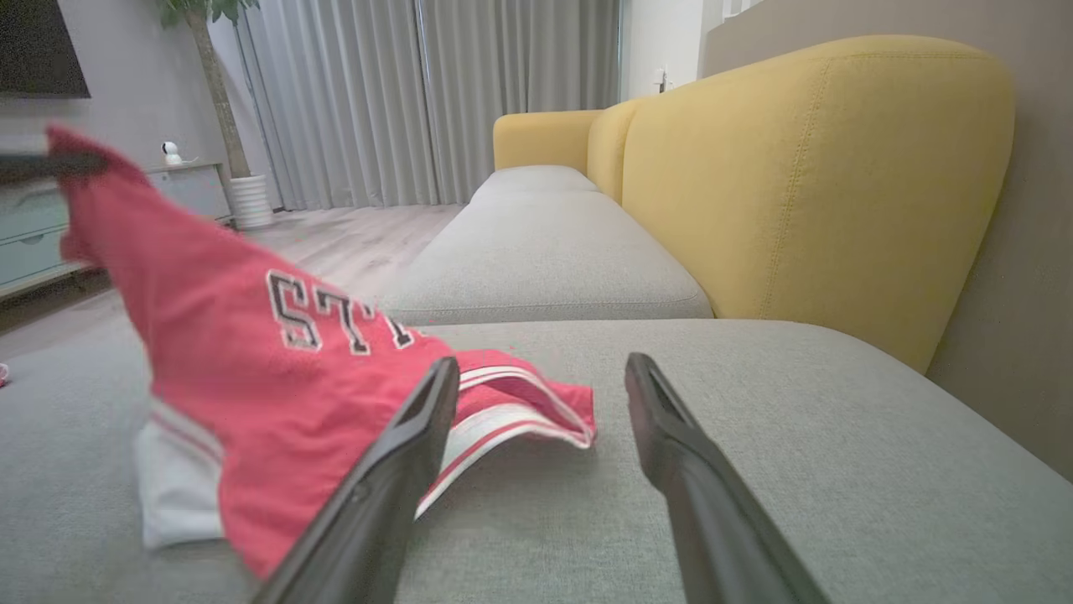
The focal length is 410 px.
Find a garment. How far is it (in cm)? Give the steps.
Location: (288, 370)
Edge pixels: (195, 539), (322, 283)
Size in the image = √((322 − 195)² + (539 − 283)²) = 286 px
True size ≈ 16.8 cm
Distance = focal length × true size / size in the image = 410 × 16.8 / 286 = 24.1 cm
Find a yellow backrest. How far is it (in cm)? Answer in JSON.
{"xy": [814, 164], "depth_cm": 48.9}
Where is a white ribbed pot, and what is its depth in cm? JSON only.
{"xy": [251, 208], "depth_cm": 294.1}
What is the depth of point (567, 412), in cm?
25.2
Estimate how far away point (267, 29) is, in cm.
314.6
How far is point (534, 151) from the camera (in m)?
2.68
